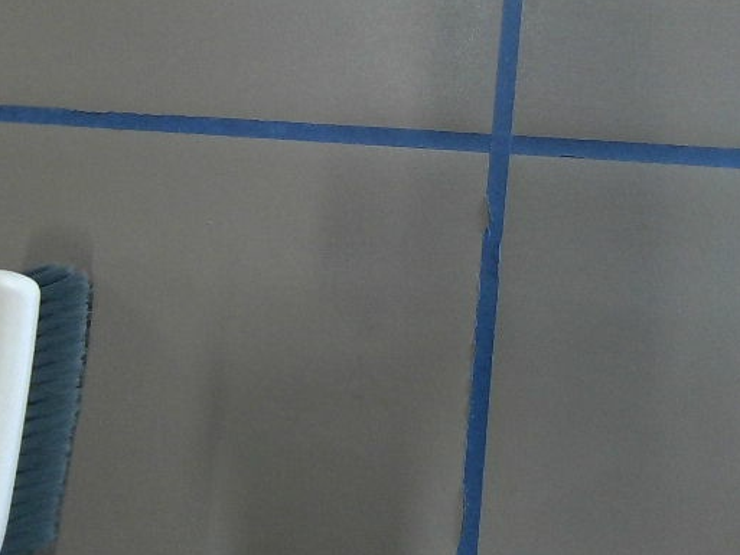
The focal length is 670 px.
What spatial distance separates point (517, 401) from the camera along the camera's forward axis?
0.334m

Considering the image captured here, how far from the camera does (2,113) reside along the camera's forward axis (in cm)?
38.5

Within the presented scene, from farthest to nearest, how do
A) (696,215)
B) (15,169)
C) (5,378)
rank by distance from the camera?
1. (15,169)
2. (696,215)
3. (5,378)

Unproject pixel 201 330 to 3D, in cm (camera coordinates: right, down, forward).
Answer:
(-9.0, 2.8, 35.9)

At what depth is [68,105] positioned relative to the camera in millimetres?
380

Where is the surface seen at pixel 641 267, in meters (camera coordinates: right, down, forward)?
(0.136, -0.005, 0.332)

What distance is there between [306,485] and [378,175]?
16.5cm

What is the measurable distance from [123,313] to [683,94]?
1.037 ft

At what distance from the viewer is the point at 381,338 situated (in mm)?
346

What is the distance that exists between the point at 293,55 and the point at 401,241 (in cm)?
11.9

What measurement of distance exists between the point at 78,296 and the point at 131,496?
11.0cm

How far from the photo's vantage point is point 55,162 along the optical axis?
0.378 m

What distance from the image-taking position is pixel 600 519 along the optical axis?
324 mm

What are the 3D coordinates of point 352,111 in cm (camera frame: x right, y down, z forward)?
(-0.9, -8.9, 35.8)

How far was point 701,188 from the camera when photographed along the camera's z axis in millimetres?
331

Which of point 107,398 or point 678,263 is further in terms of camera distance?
point 107,398

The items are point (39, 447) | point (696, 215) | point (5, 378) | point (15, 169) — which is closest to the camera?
point (5, 378)

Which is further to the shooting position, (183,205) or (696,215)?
(183,205)

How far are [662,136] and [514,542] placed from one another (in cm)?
21.8

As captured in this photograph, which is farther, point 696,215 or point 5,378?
point 696,215

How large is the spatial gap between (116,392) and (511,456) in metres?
0.210

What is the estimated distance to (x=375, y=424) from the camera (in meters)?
0.343

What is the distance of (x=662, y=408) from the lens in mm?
325
